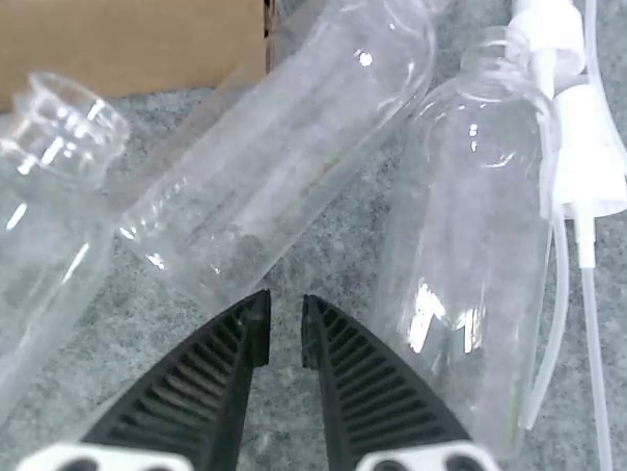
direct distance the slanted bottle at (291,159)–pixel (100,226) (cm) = 6.1
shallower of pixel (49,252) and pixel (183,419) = pixel (183,419)
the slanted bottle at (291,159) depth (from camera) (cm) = 14.8
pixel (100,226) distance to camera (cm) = 14.2
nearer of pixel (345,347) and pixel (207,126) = pixel (345,347)
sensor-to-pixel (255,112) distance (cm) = 15.0
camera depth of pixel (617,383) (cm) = 14.5
